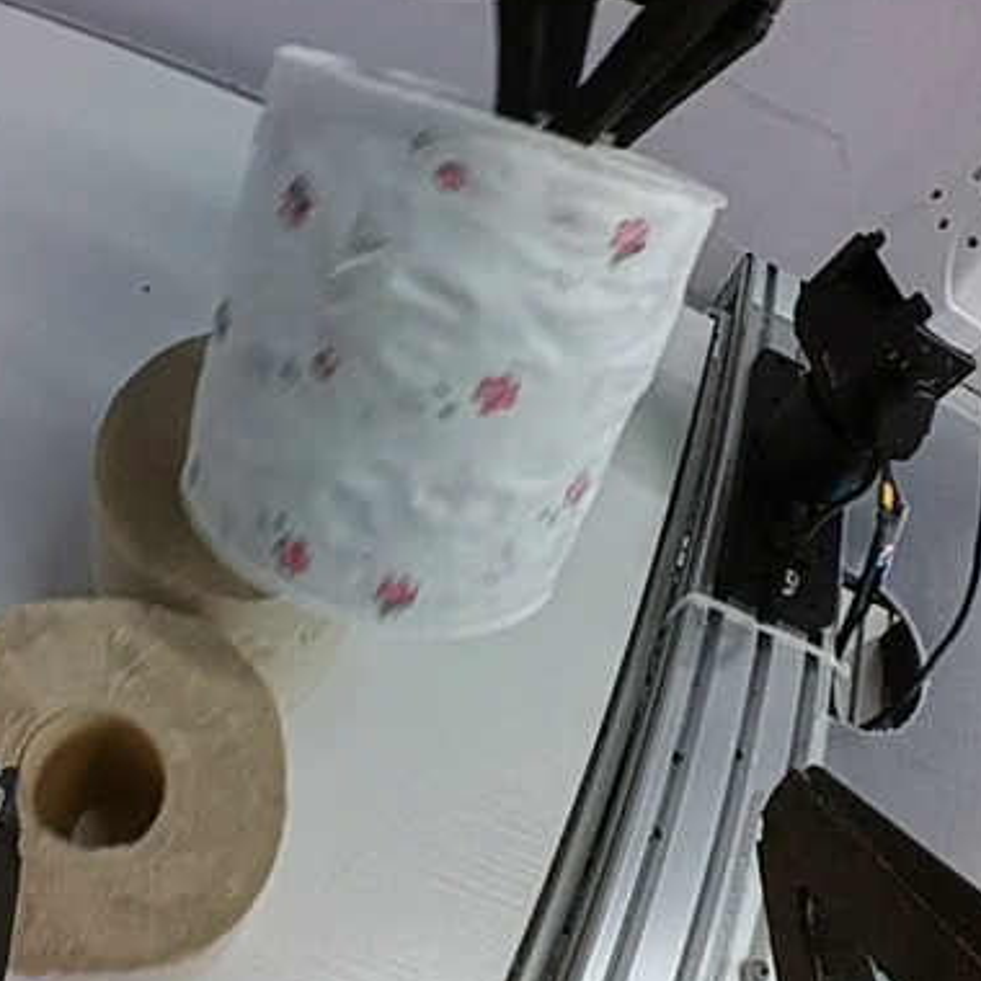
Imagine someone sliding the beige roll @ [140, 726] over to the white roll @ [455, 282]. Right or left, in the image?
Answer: right
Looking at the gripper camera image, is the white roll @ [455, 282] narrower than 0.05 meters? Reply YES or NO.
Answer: NO
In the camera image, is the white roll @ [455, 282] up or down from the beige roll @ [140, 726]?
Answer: up
